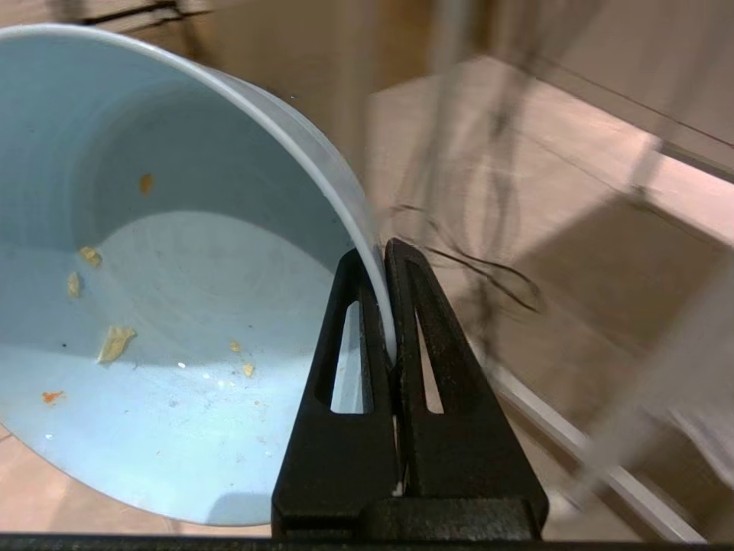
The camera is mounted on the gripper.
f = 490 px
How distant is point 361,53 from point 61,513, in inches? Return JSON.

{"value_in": 32.1}

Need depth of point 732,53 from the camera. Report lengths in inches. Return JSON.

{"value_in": 45.2}

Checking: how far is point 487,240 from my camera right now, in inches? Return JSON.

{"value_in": 43.6}

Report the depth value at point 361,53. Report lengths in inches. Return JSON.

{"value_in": 28.3}

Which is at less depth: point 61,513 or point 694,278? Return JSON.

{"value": "point 61,513"}

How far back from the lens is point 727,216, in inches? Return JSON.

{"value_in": 46.5}

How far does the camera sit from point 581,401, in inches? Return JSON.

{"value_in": 33.3}

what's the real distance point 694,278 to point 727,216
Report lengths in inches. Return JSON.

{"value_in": 10.1}

